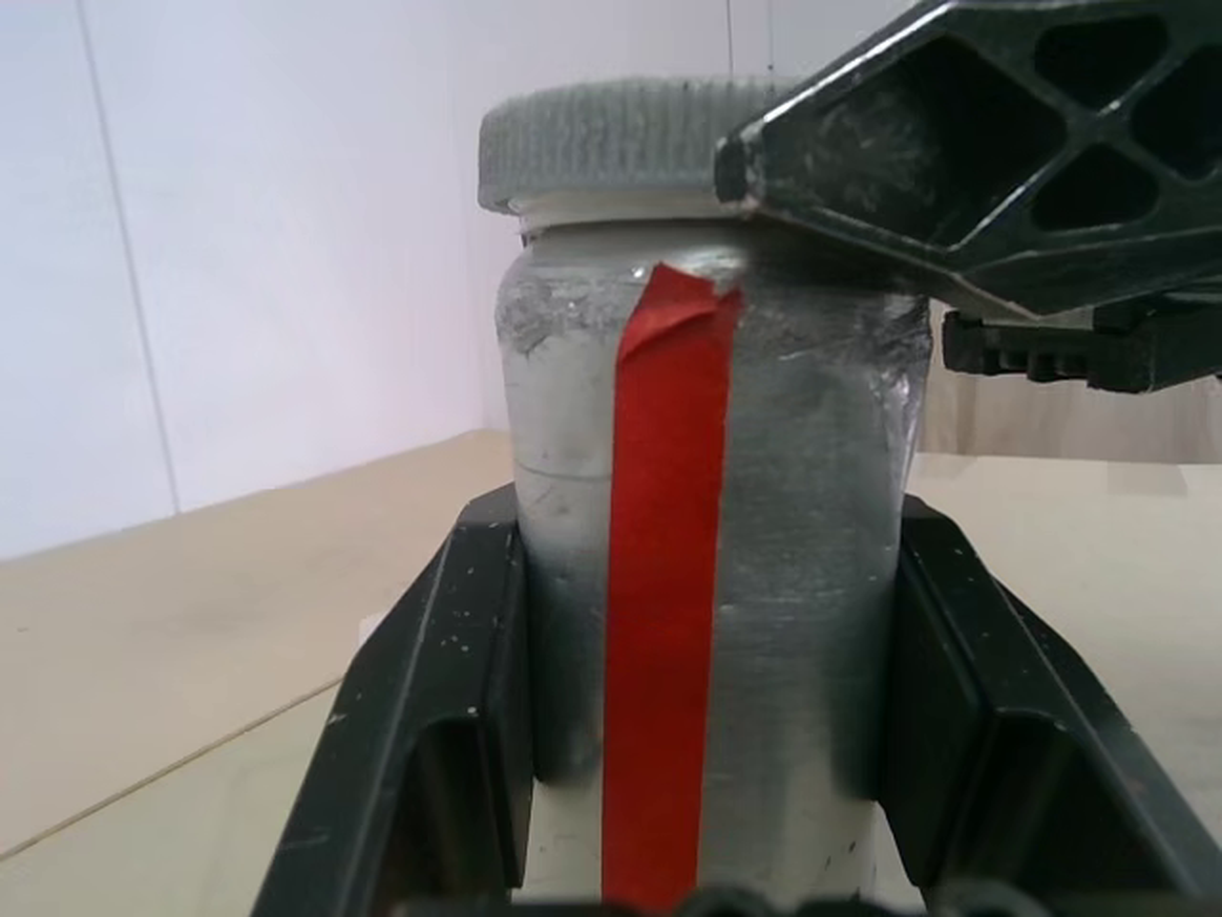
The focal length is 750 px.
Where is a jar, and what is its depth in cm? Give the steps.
Pixel: (707, 574)
Edge pixels: (519, 505), (904, 479)
Span in pixels = √((904 − 519)² + (505 − 479)²) = 386 px
Physical span ≈ 3.6 cm
Distance from the camera = focal length × physical span / span in pixels = 750 × 3.6 / 386 = 7.0 cm
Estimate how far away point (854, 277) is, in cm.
6.1
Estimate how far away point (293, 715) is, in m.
0.322
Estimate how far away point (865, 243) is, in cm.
5.6
